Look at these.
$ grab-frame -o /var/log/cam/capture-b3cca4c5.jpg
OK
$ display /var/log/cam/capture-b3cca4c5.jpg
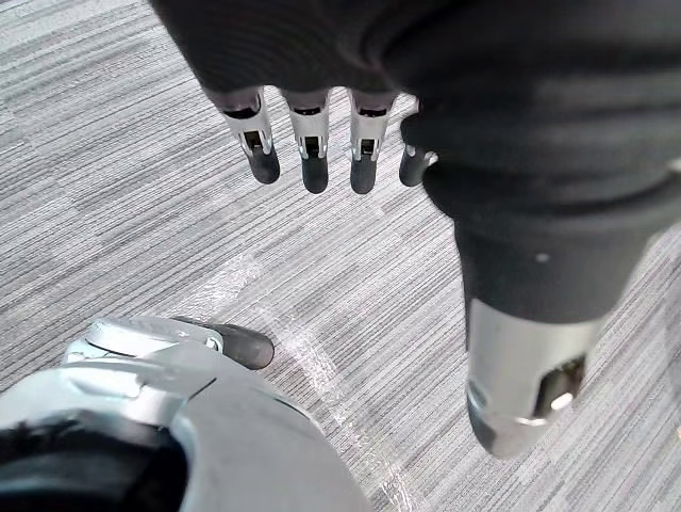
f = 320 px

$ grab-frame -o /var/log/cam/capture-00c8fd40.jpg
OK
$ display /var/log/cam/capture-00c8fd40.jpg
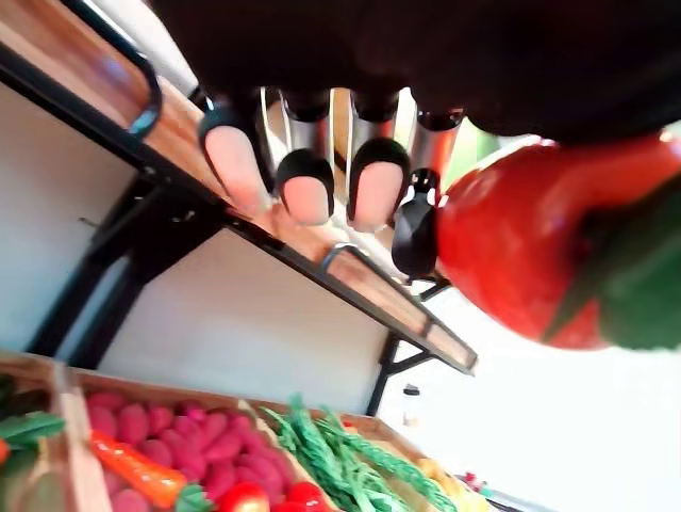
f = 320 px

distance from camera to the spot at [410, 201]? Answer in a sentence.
In this image, the depth of the spot at [410, 201] is roughly 12.1 cm.
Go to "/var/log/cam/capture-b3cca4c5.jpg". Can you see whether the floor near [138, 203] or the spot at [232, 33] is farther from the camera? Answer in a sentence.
Looking at the floor near [138, 203] and the spot at [232, 33], the one further back is the floor near [138, 203].
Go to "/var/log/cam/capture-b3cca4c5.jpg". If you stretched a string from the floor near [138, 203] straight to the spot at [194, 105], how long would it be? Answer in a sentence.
The floor near [138, 203] and the spot at [194, 105] are 19.8 cm apart.
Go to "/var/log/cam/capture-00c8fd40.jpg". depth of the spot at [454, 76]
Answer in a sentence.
Judging by eye, the spot at [454, 76] is 6.4 cm from the camera.
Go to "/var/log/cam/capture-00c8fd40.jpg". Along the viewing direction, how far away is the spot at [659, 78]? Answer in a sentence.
Measured from the camera, the spot at [659, 78] is 5.5 cm away.
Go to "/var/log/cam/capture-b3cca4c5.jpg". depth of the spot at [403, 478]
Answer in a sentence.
Seen from the camera, the spot at [403, 478] lies at a depth of 60.6 cm.
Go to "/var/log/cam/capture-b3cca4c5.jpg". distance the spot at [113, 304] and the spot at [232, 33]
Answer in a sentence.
The spot at [113, 304] and the spot at [232, 33] sit about 56.4 cm from each other.
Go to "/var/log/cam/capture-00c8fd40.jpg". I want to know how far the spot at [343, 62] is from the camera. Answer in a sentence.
The estimated depth of the spot at [343, 62] from the camera is 7.5 cm.
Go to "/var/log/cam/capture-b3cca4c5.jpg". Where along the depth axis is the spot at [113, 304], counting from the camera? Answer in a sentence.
From where the picture was taken, the spot at [113, 304] is about 50.6 cm away.
